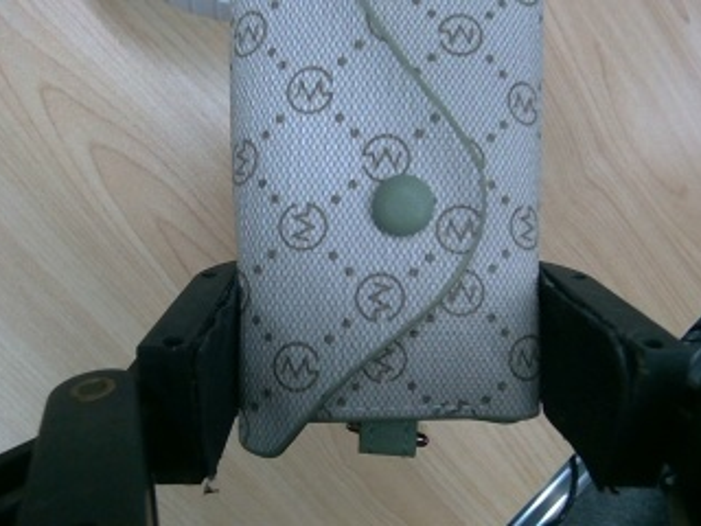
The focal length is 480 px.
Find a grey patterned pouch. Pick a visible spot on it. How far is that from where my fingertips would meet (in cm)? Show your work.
Where the fingertips would meet: at (382, 299), depth ≈ 11.2 cm
Grey patterned pouch: at (386, 207), depth ≈ 7.2 cm
Forward = object depth − fingertip depth = 7.2 − 11.2 = -4.0 cm
Right of the fingertips ≈ -0.3 cm
Down from the fingertips ≈ -1.7 cm
Straight-line distance = √(forward² + right² + down²) = √((-4.0)² + (-0.3)² + (-1.7)²) = 4.4 cm
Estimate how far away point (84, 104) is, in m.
0.189
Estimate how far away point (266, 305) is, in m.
0.075
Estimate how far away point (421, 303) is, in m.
0.073
